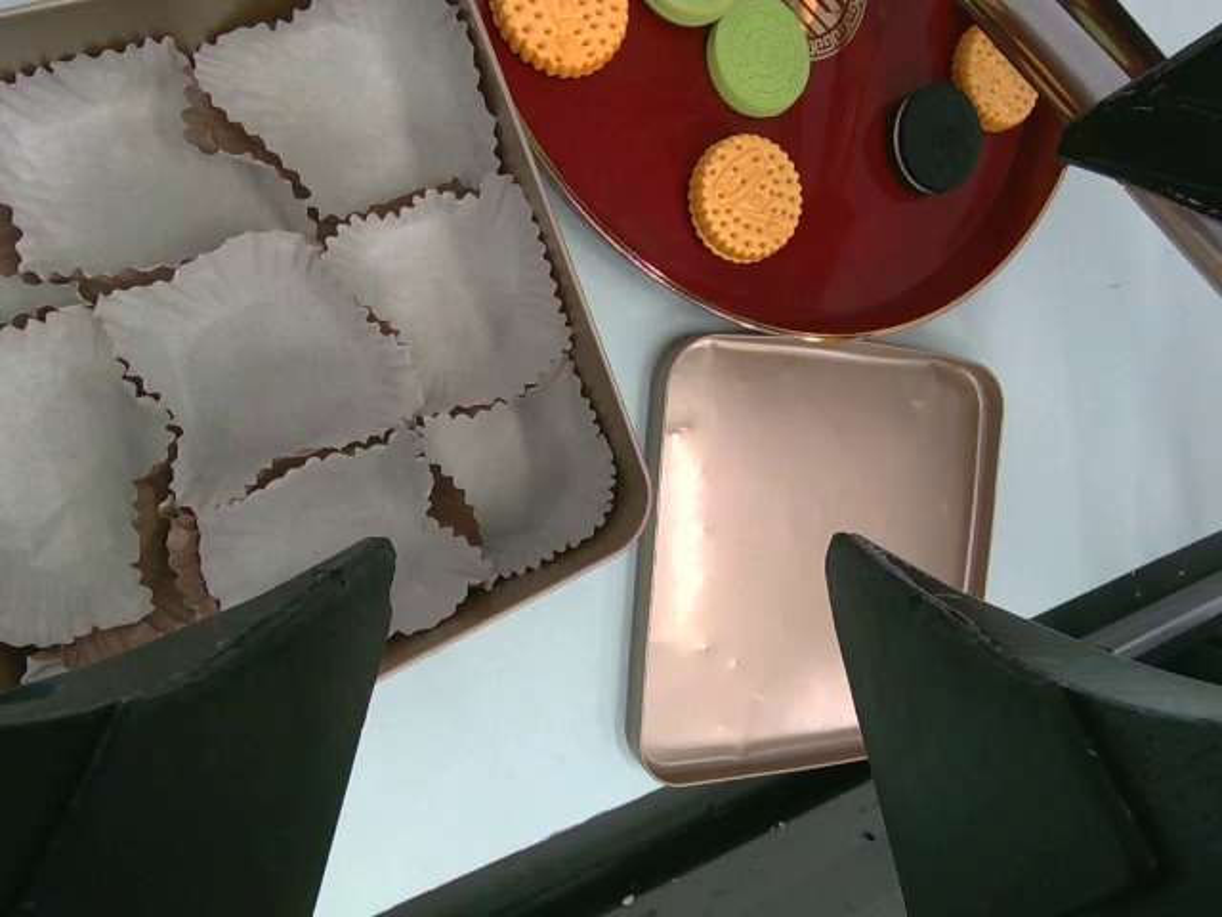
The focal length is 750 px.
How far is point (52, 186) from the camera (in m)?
0.201
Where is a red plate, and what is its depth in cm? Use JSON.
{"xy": [881, 256], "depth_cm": 32.8}
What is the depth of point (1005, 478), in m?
0.379
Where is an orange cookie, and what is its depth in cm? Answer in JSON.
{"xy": [745, 191], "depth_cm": 28.7}
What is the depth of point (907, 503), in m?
0.353
